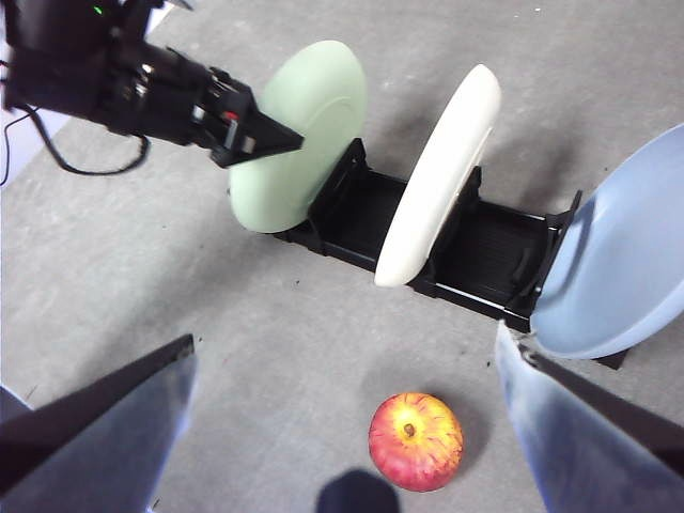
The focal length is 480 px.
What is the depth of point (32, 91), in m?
0.295
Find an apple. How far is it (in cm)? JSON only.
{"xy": [417, 433], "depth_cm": 36.2}
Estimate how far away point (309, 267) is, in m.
0.535
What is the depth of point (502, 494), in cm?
38.1
